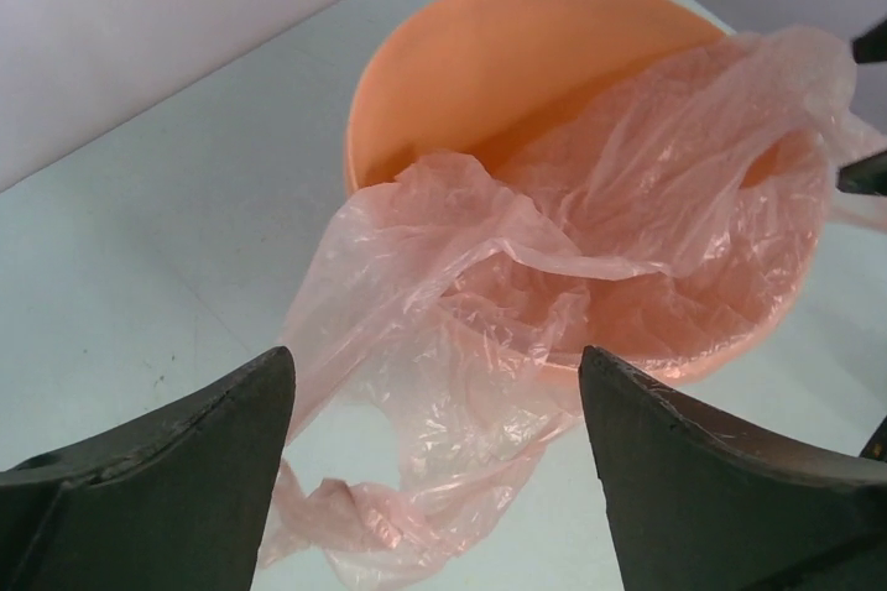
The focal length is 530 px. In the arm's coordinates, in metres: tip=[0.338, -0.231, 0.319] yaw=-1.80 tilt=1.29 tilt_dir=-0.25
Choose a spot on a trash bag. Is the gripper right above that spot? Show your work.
Trash bag: at (626, 244)
Where the gripper would land: (426, 415)
Offset right in the picture ≈ 0.095 m
Offset up in the picture ≈ 0.081 m
Picture right, in the arm's axes = (cos(yaw), sin(yaw)) = (cos(-1.80), sin(-1.80)) = (-0.227, -0.974)
Picture up, in the arm's axes = (-sin(yaw), cos(yaw)) = (0.974, -0.227)
Move = offset right * picture right + offset up * picture up = 0.095 * (-0.227, -0.974) + 0.081 * (0.974, -0.227) = (0.057, -0.111) m
Goal = tip + move = (0.338, -0.231) + (0.057, -0.111) = (0.395, -0.342) m
Length of the move = sqrt(0.057^2 + (-0.111)^2) = 0.125 m
Lined up (within 0.02 m)? 0.125 >= 0.02, so no
